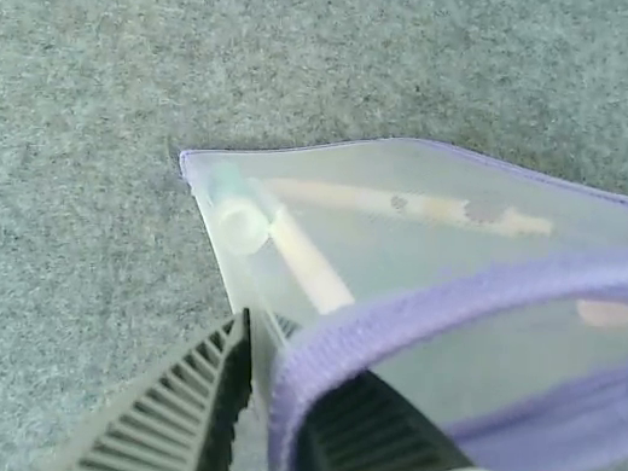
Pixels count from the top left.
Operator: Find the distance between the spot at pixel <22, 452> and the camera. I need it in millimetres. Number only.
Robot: 259
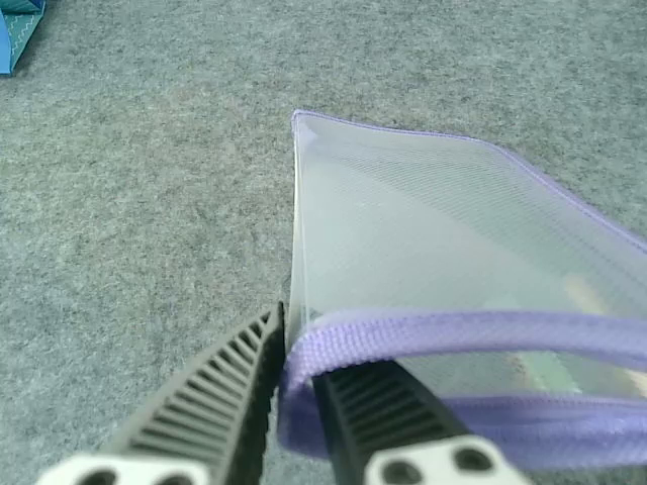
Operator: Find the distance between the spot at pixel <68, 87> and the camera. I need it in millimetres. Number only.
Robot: 330
